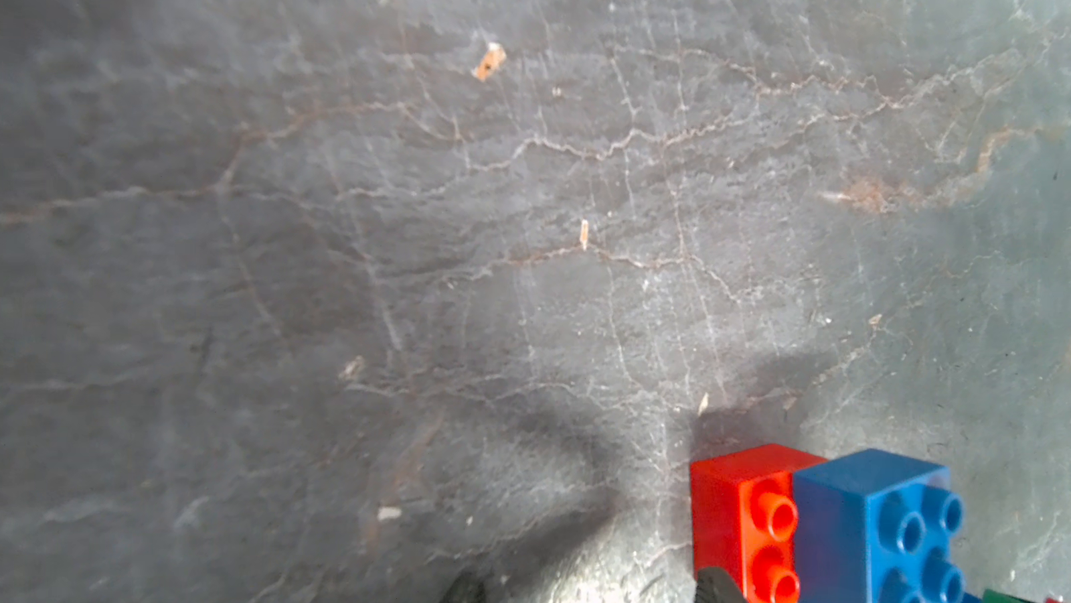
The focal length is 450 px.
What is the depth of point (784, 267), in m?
0.135
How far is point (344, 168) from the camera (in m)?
0.085
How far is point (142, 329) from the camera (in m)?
0.073
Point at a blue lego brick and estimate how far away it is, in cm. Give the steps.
Location: (883, 511)
Edges: (794, 550), (949, 548)
Size in the image = √((949 − 794)² + (550 − 548)²) = 155 px
Physical size ≈ 3.7 cm
Depth = focal length × physical size / size in the image = 450 × 3.7 / 155 = 10.7 cm
